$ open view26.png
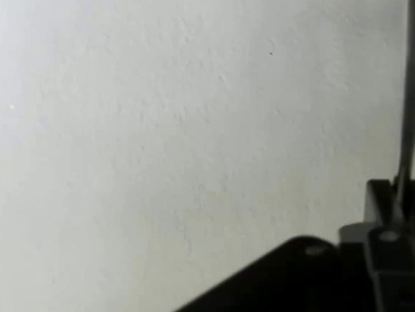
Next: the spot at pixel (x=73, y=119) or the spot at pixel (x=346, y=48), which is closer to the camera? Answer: the spot at pixel (x=346, y=48)
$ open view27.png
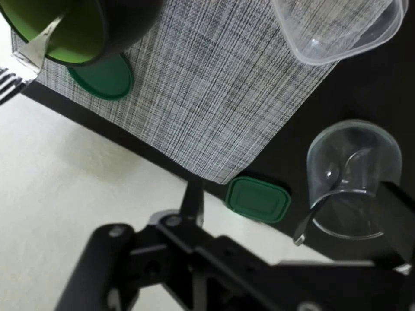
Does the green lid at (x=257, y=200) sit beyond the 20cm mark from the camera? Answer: yes
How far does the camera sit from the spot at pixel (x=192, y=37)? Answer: 31.8cm
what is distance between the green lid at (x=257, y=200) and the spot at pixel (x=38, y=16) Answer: 33.1cm
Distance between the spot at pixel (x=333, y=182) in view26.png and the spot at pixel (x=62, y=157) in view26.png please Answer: 23.2cm
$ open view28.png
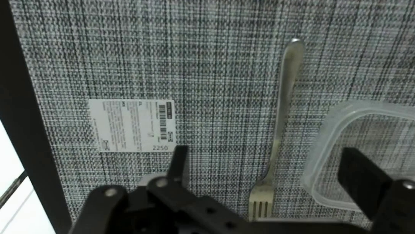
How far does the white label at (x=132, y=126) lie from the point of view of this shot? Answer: 21.2cm
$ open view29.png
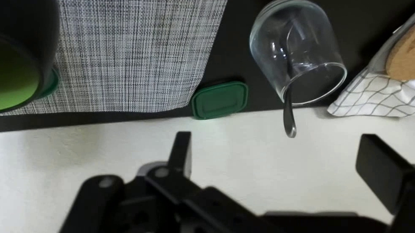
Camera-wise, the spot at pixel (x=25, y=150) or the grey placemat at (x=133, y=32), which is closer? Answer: the grey placemat at (x=133, y=32)
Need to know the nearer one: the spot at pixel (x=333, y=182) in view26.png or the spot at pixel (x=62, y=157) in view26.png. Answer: the spot at pixel (x=333, y=182) in view26.png
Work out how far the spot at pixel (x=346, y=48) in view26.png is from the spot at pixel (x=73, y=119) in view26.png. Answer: 23.4cm
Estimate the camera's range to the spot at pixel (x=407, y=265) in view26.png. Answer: 10.5cm
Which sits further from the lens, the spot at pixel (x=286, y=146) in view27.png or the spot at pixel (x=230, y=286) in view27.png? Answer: the spot at pixel (x=286, y=146) in view27.png
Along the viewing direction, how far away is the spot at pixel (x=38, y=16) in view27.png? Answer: 24.9cm
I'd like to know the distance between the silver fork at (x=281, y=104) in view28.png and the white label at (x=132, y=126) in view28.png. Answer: 11.1cm
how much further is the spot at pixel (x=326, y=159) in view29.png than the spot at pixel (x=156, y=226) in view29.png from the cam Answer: 42.8cm
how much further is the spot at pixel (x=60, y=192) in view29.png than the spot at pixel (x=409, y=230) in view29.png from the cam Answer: 32.4cm
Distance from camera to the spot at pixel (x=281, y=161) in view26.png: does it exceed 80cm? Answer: no
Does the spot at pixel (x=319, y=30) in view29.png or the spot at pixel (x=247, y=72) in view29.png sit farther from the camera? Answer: the spot at pixel (x=247, y=72) in view29.png
